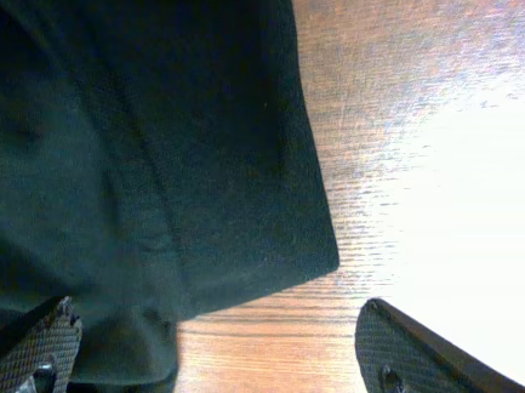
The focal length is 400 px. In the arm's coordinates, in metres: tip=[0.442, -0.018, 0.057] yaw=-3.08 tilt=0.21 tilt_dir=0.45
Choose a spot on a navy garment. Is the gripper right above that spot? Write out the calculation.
Navy garment: pixel (75, 154)
Spot straight below the gripper: (250, 183)
Offset right in the picture ≈ -0.061 m
Offset up in the picture ≈ 0.013 m
Picture right, in the arm's axes = (cos(yaw), sin(yaw)) = (cos(-3.08), sin(-3.08)) = (-0.998, -0.062)
Picture up, in the arm's axes = (-sin(yaw), cos(yaw)) = (0.062, -0.998)
Move = offset right × picture right + offset up × picture up = -0.061 × (-0.998, -0.062) + 0.013 × (0.062, -0.998) = (0.062, -0.009) m
Goal = tip + move = (0.442, -0.018) + (0.062, -0.009) = (0.504, -0.027) m
Length of the move = √(0.062² + (-0.009)²) = 0.063 m
Lined up (within 0.02 m)? 0.063 ≥ 0.02, so no
